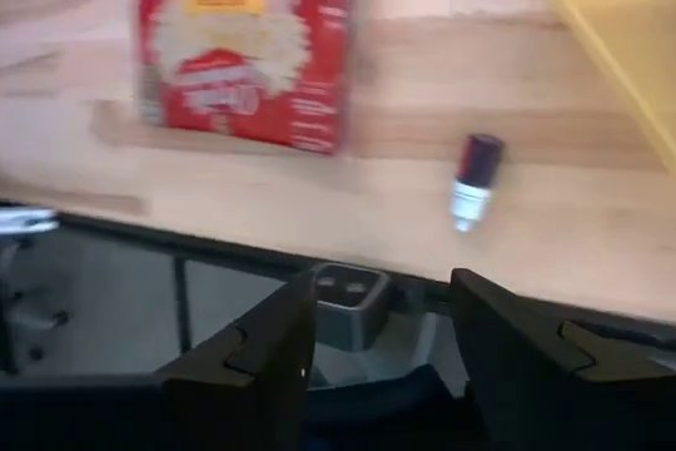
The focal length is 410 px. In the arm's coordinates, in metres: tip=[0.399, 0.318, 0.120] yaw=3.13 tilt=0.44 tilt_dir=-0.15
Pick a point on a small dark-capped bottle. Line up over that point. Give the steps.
Small dark-capped bottle: at (475, 177)
Spot straight below the gripper: (468, 204)
Gap right in the image: about 0.002 m
Gap up in the image: about 0.014 m
Image right, in the arm's axes = (cos(yaw), sin(yaw)) = (cos(3.13), sin(3.13)) = (-1.000, 0.012)
Image up, in the arm's axes = (-sin(yaw), cos(yaw)) = (-0.012, -1.000)
Move = gap right * image right + gap up * image up = 0.002 * (-1.000, 0.012) + 0.014 * (-0.012, -1.000) = (-0.002, -0.014) m
Target = tip + move = (0.399, 0.318) + (-0.002, -0.014) = (0.397, 0.304) m
Distance to move = sqrt((-0.002)^2 + (-0.014)^2) = 0.014 m
Lined up already (within 0.02 m)? 0.014 < 0.02, so yes
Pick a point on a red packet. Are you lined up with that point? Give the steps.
Red packet: at (245, 63)
Spot straight below the gripper: (468, 204)
Gap right in the image: about -0.131 m
Gap up in the image: about 0.069 m
Image right, in the arm's axes = (cos(yaw), sin(yaw)) = (cos(3.13), sin(3.13)) = (-1.000, 0.012)
Image up, in the arm's axes = (-sin(yaw), cos(yaw)) = (-0.012, -1.000)
Move = gap right * image right + gap up * image up = -0.131 * (-1.000, 0.012) + 0.069 * (-0.012, -1.000) = (0.130, -0.071) m
Target = tip + move = (0.399, 0.318) + (0.130, -0.071) = (0.529, 0.247) m
Distance to move = sqrt(0.130^2 + (-0.071)^2) = 0.148 m
Lined up (within 0.02 m)? 0.148 >= 0.02, so no
